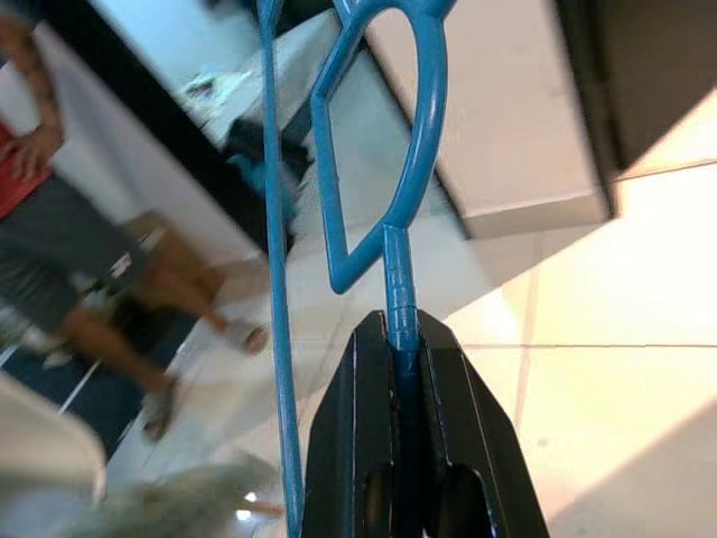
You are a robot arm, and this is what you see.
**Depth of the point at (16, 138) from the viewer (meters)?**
1.046 meters

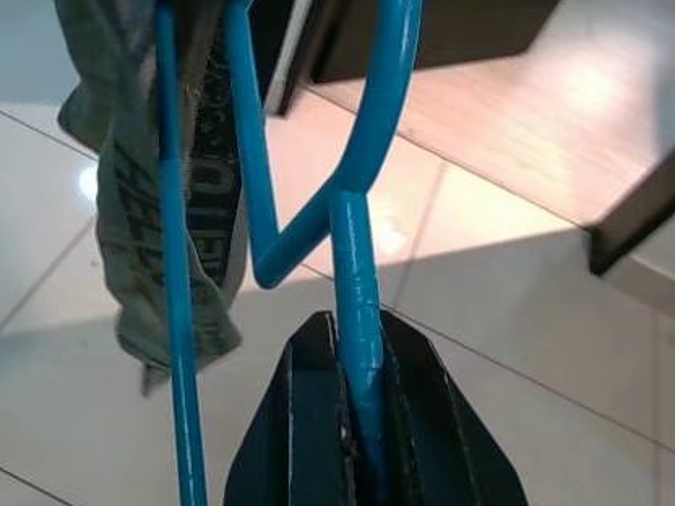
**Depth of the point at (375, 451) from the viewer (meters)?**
0.078 meters

